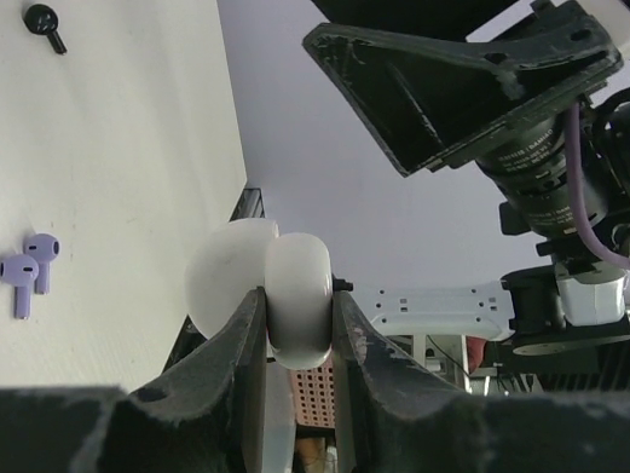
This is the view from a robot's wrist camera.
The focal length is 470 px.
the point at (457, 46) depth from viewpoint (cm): 20.1
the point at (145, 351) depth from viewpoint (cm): 36.6
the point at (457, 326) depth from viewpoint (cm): 53.9
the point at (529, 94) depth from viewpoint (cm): 20.2
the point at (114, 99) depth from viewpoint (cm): 33.7
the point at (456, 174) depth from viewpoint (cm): 80.4
